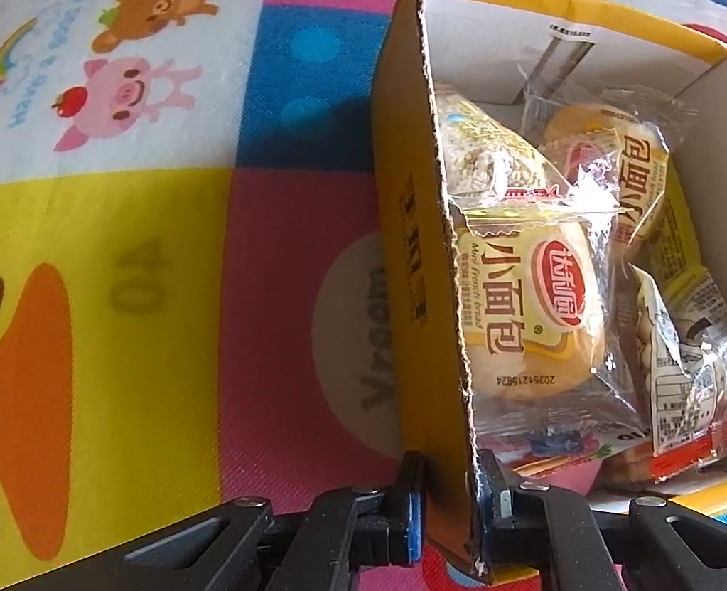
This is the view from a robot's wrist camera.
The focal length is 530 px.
How far is the yellow cardboard box at pixel 415,266 from the puffed-rice roll at pixel 486,159? A rough figure will do.
5 cm.

Which of these is closer to the viewer: the point at 416,429 or the point at 344,400?
The point at 416,429.

How much farther into the scene does the point at 103,216 lie than the yellow cardboard box at pixel 415,266? A rough figure will do.
5 cm.

Need depth of the puffed-rice roll at pixel 486,159 from the camera. A rough figure will do.
16 cm.

Give me the range from the camera to the mini bread pack at pixel 536,309. A rough figure will do.
15 cm.

Please estimate how far the point at 344,400 lies from the mini bread pack at pixel 536,309. A rough figure will do.
8 cm.

Is the point at 436,500 in excess of 8 cm from the lens?
Yes.

I'd like the distance from the camera to the point at 656,567. A rough figure will do.
6 cm.

